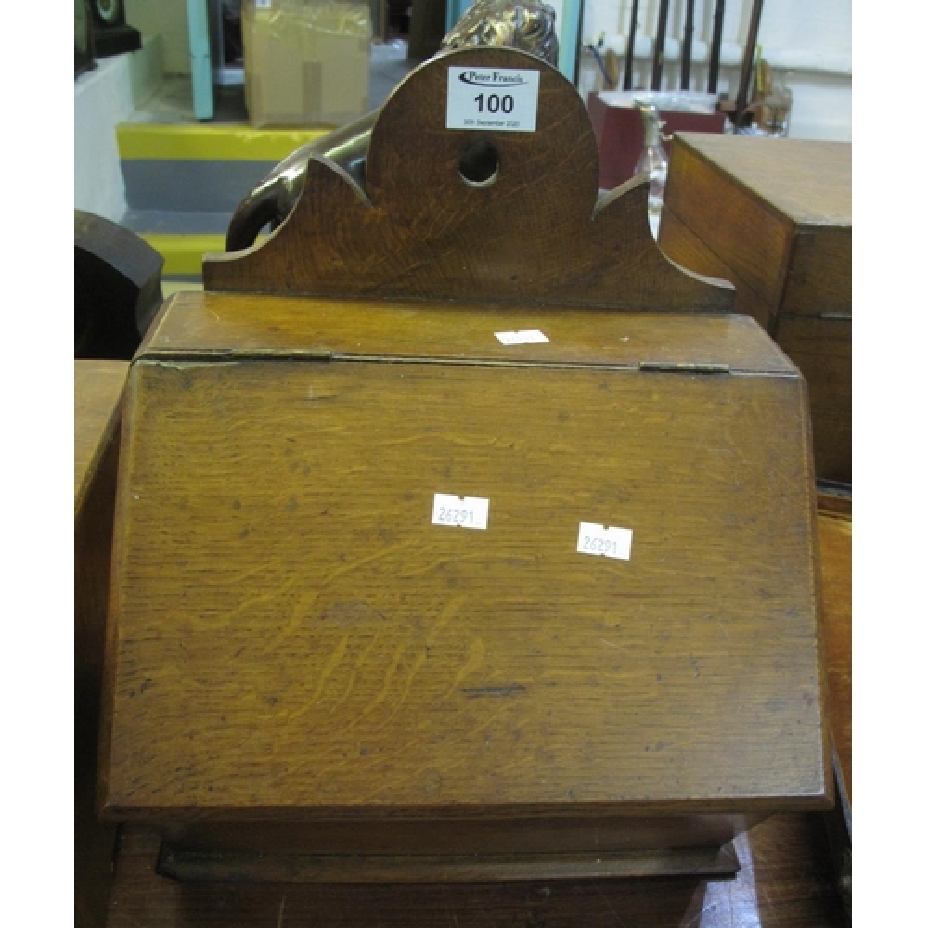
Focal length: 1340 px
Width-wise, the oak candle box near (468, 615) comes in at 35.0 centimetres.
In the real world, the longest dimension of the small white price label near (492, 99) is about 4.7 centimetres.
